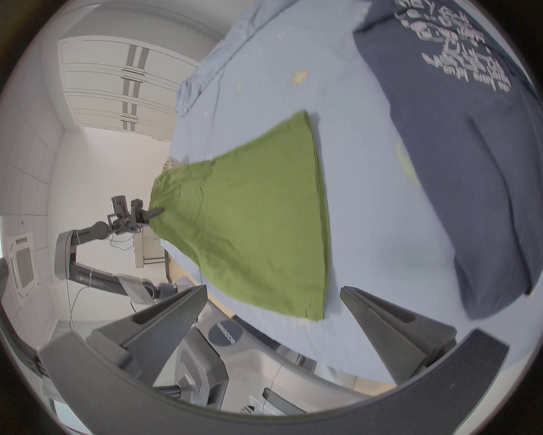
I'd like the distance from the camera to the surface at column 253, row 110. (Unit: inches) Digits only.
10.7
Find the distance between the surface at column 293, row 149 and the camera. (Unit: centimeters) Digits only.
19.5
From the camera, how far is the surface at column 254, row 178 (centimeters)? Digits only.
24.5
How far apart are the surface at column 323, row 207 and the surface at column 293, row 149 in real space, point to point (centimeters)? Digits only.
9.4
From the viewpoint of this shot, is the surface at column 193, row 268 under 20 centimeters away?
nope
